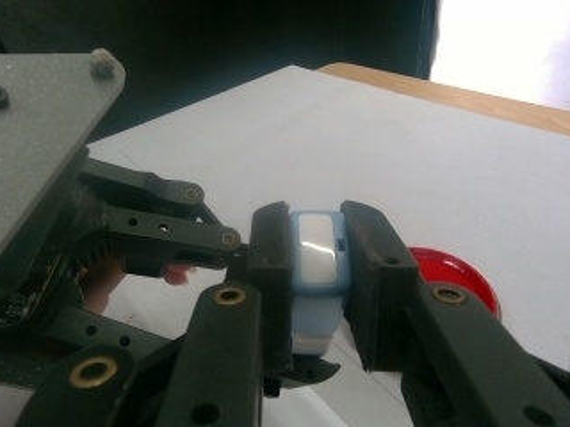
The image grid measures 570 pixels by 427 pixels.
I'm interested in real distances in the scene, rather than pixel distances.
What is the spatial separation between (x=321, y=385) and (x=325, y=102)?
0.352 metres

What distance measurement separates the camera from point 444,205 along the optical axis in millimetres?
292

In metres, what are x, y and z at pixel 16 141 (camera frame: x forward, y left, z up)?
(0.075, 0.053, 0.014)

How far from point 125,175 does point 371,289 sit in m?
0.098

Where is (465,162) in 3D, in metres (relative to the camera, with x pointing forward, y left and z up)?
(0.333, -0.155, 0.044)

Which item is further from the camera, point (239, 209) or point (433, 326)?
point (239, 209)

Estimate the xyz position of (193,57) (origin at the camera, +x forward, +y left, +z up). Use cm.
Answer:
(118.2, 28.2, 47.9)

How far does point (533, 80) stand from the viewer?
4.645 feet

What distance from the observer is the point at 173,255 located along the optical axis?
0.143 meters

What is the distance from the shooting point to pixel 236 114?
0.468 metres

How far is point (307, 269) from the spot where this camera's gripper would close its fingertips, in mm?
25

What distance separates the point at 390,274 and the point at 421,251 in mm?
174

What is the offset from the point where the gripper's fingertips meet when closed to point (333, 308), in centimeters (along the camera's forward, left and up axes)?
(-2.3, -0.4, -1.6)

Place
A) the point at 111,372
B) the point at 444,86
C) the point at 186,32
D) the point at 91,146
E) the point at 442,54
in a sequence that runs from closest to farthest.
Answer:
the point at 111,372
the point at 91,146
the point at 444,86
the point at 186,32
the point at 442,54

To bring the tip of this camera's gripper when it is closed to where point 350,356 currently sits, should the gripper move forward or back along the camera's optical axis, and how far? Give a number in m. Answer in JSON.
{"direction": "forward", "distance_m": 0.091}

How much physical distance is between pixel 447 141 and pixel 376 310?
1.077ft

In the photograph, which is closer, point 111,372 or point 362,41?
point 111,372

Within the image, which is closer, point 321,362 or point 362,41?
point 321,362

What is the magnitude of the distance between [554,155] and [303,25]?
119.3 centimetres

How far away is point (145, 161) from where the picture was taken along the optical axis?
0.403 m

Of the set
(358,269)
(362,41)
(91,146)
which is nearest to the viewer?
(358,269)

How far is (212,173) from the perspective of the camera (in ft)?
1.211

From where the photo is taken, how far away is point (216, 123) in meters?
0.453

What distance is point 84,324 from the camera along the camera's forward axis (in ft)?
0.371

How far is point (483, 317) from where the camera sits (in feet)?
0.215

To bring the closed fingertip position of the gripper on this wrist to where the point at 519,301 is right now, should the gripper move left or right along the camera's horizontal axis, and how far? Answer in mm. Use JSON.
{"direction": "right", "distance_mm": 124}

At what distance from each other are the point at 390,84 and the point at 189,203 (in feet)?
1.529
